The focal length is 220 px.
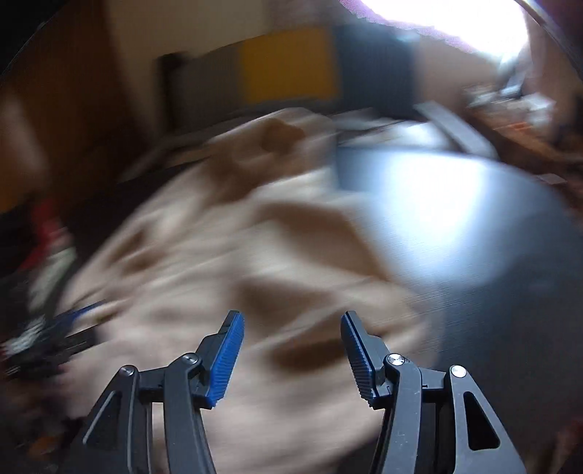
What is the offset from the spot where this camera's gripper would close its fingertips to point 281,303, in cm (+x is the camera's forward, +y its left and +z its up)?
(4.4, 0.6, -0.2)

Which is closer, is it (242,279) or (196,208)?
(242,279)

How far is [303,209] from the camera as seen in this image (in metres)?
0.235

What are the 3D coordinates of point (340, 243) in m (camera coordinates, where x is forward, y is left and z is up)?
(0.206, -0.049, 0.009)

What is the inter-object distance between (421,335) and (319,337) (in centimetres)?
8.0

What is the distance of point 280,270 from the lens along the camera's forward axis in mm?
192

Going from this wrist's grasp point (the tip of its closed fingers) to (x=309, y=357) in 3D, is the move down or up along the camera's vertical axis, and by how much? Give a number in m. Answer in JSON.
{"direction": "down", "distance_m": 0.036}

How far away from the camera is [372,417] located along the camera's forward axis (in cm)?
10.8

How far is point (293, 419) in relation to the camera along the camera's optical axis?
11.8 centimetres

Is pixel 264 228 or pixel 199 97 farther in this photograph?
pixel 199 97

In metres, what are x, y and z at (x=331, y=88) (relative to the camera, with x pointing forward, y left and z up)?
(0.683, -0.164, 0.632)

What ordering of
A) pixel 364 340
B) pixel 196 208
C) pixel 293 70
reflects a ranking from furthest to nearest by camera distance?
1. pixel 293 70
2. pixel 196 208
3. pixel 364 340

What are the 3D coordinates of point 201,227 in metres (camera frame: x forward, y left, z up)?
(0.255, 0.104, 0.031)

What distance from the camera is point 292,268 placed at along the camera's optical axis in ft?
0.630

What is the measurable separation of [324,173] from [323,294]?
19.2 centimetres

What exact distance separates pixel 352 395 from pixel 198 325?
0.131 meters

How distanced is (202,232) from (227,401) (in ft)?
0.606

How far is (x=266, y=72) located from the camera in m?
0.676

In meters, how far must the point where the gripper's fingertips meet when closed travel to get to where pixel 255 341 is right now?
0.048

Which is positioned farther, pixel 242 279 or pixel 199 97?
pixel 199 97

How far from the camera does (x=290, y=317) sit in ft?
0.542

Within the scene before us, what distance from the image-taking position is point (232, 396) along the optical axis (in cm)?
13.3

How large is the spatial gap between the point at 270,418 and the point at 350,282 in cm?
12.1

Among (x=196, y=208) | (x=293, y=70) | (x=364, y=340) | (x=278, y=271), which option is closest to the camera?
(x=364, y=340)

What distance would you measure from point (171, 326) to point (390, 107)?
37.57 inches

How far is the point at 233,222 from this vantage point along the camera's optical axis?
25.0cm

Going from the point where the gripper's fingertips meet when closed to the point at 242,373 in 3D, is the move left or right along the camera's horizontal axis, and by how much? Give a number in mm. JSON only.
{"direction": "left", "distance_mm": 34}
